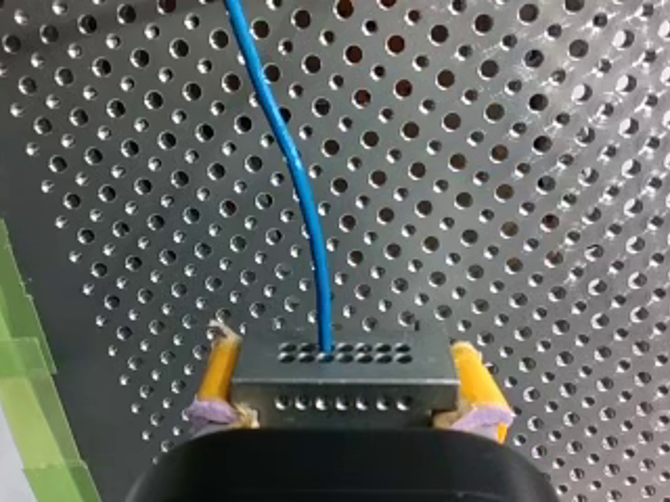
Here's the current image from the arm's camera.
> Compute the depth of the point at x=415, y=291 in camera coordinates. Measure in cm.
33.8
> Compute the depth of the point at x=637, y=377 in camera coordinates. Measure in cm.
35.0
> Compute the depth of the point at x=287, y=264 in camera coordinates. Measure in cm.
34.0
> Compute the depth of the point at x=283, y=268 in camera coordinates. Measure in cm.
34.3
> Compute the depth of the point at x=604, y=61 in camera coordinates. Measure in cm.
29.4
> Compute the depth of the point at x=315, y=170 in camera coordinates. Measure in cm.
32.3
